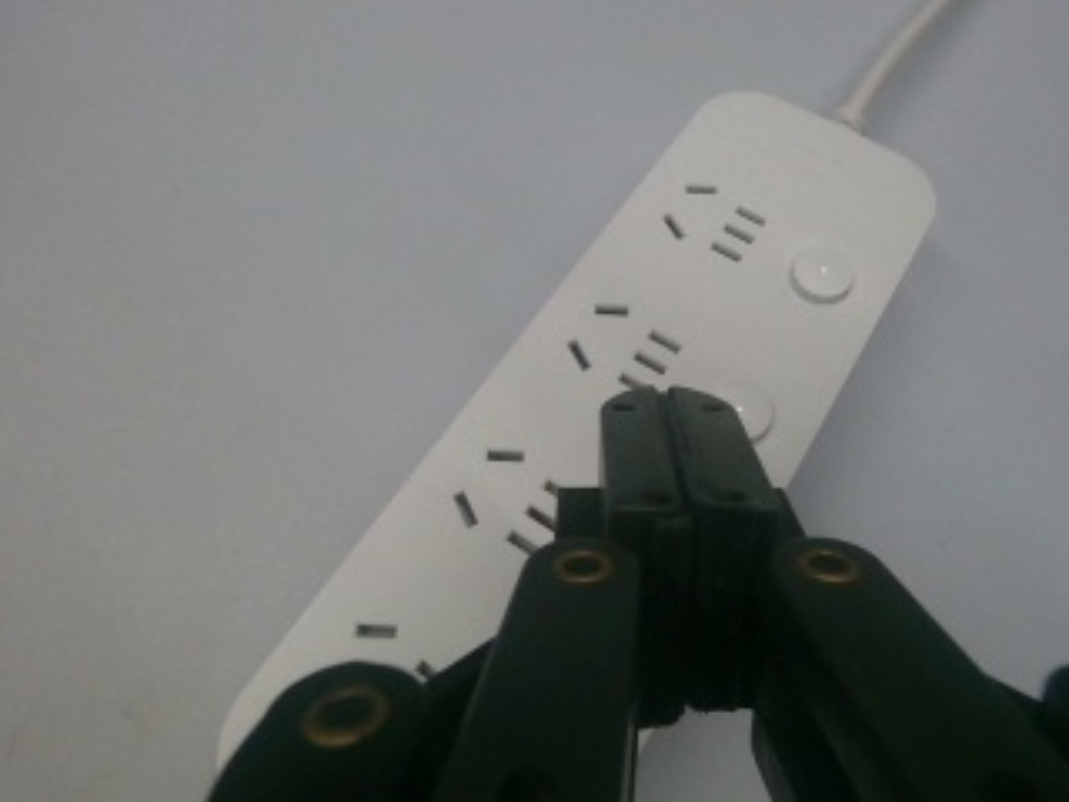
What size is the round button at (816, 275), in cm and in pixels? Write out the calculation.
Physical size ≈ 1.4 cm
Edge pixels: (793, 275), (853, 275)
Size in the image = 853 - 793 = 60 px
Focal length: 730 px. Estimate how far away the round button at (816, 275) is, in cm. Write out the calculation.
Distance = focal length · physical size / size in the image = 730 · 1.4 / 60 = 17.0 cm
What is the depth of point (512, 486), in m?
0.150
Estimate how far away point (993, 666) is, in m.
0.167
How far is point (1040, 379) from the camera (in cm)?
19.8
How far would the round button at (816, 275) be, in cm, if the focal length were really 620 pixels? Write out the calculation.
Distance = focal length · physical size / size in the image = 620 · 1.4 / 60 = 14.5 cm
